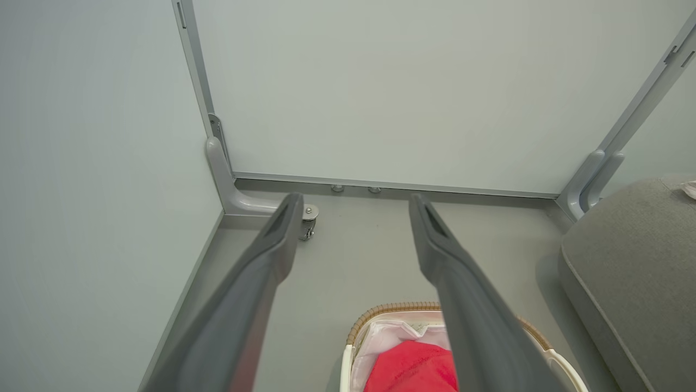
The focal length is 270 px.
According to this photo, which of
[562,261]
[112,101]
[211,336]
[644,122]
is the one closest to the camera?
[211,336]

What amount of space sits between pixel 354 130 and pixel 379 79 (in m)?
0.12

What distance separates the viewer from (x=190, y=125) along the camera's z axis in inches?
16.46

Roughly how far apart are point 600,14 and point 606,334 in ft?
1.91

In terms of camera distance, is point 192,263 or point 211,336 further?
point 192,263

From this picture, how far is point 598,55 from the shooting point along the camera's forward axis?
0.51 metres

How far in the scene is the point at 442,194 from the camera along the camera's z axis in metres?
0.82

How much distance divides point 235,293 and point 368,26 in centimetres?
52.1

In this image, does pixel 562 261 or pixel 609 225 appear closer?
pixel 609 225

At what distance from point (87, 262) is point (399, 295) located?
501mm

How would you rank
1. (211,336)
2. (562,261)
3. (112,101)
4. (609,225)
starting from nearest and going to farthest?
(211,336) → (112,101) → (609,225) → (562,261)

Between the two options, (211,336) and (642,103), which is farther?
(642,103)

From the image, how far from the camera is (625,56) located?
0.52 meters

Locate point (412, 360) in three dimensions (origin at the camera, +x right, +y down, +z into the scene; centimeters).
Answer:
(9.0, 24.6, 36.7)

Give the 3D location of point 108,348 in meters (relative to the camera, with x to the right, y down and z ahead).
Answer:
(-0.268, 0.181, 0.275)

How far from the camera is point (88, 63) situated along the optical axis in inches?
9.08

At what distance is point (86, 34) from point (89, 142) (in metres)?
0.10

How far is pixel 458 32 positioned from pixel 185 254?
62.2 centimetres

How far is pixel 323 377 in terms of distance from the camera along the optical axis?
43.2 cm

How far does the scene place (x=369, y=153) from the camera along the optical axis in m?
0.65

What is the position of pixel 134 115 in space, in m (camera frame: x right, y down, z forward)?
(-0.249, -0.081, 0.298)

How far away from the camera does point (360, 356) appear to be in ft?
1.21

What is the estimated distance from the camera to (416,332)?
0.40 metres
